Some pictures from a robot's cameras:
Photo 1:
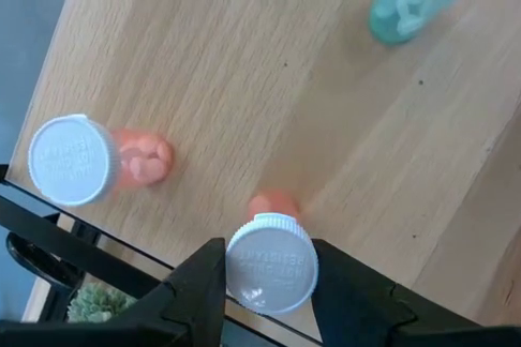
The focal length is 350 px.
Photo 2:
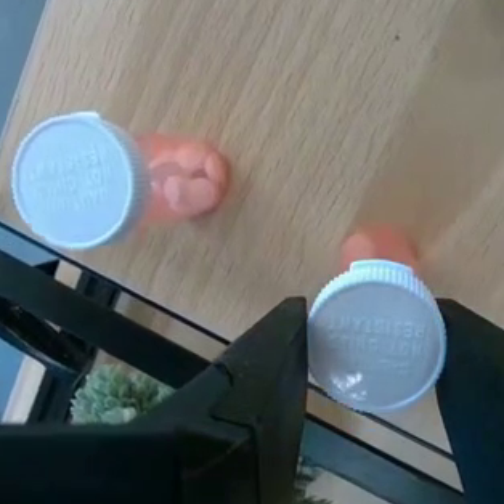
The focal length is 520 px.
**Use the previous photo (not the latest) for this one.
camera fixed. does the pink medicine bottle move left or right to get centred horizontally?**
right

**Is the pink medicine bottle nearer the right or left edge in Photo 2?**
left

